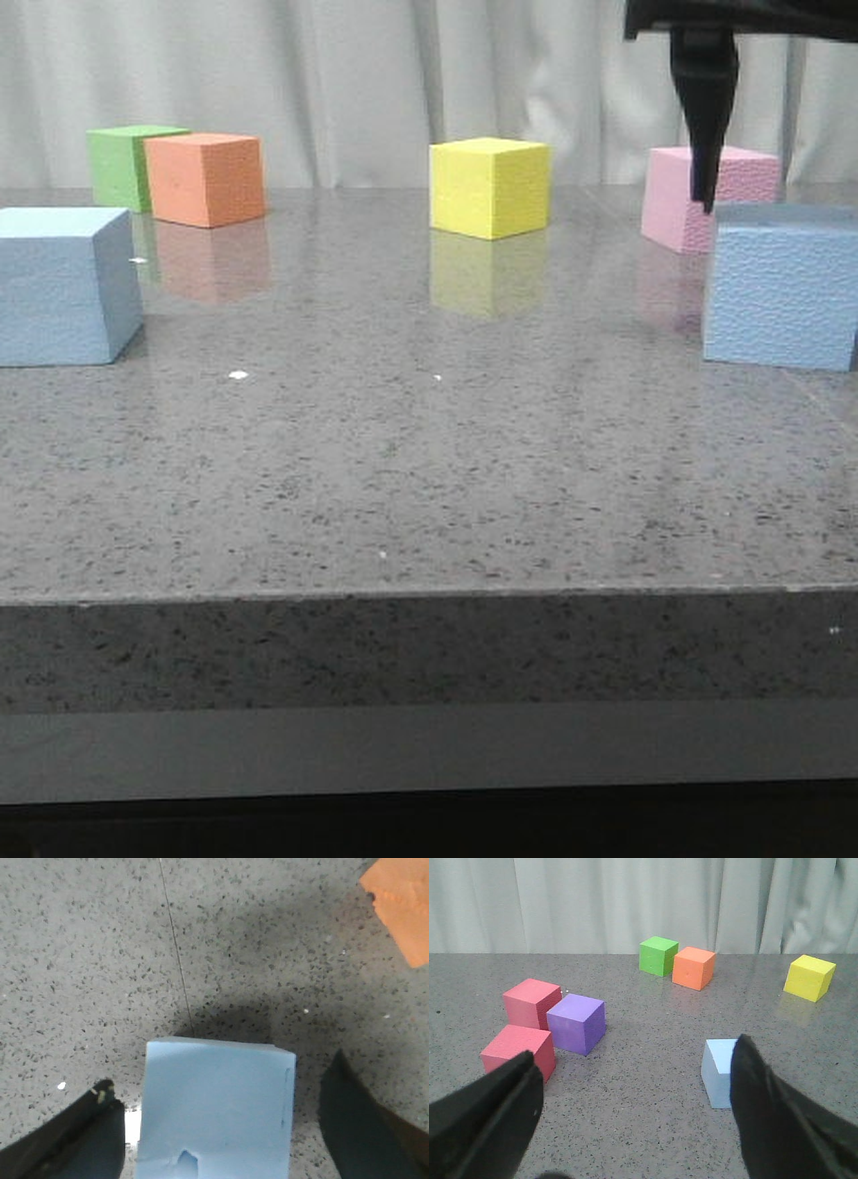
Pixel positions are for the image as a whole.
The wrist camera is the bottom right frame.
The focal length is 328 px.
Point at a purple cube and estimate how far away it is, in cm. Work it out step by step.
Location: (577, 1023)
Opposite edges: (569, 1051), (583, 996)
Size in pixels = √((583 - 569)² + (1051 - 996)²) = 57 px
True size ≈ 8.3 cm
Distance from the camera = focal length × true size / size in pixels = 328 × 8.3 / 57 = 47.8 cm
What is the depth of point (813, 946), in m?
0.798
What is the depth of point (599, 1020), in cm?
48.4
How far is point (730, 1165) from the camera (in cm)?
33.5
